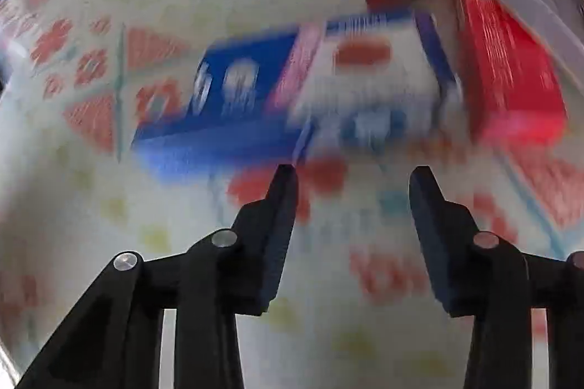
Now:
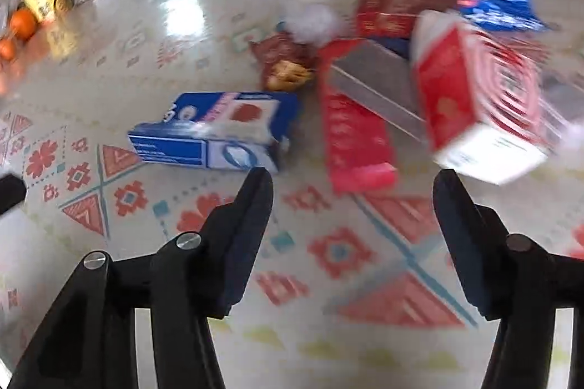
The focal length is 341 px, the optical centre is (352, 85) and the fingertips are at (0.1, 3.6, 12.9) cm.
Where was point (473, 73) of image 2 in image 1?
out of view
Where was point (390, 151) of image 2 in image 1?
[559, 98]
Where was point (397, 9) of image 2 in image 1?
out of view
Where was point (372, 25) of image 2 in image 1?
out of view
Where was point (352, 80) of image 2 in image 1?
out of view
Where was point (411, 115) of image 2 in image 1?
out of view
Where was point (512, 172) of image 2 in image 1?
out of view
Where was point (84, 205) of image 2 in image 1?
[92, 106]
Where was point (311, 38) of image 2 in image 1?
out of view
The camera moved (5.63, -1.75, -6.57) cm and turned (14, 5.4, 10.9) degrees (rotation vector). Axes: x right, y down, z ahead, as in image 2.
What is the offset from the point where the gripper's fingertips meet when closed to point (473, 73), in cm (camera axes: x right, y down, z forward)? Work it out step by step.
Same point in image 1: out of view, so can't triangulate
Estimated depth ≈ 16.1 cm
Right of the camera ≈ 6.0 cm
Down from the camera ≈ -0.6 cm
Offset = (right, down, depth) - fingertips = (6.0, -0.6, 16.1) - (0.1, 3.6, 12.9) = (5.9, -4.2, 3.2) cm
Between the fingers? no
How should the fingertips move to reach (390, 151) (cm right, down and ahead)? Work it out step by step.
Same point in image 1: (559, 98)
Lens distortion: too large to triangulate
Estimated depth ≈ 19.3 cm
Right of the camera = (x - centre x) × depth / focal length = (390 - 352) × 19.3 / 341 = 2.2 cm
Down from the camera = (y - centre y) × depth / focal length = (151 - 85) × 19.3 / 341 = 3.7 cm
Offset = (right, down, depth) - fingertips = (2.2, 3.7, 19.3) - (0.1, 3.6, 12.9) = (2.1, 0.1, 6.4) cm
Between the fingers? no
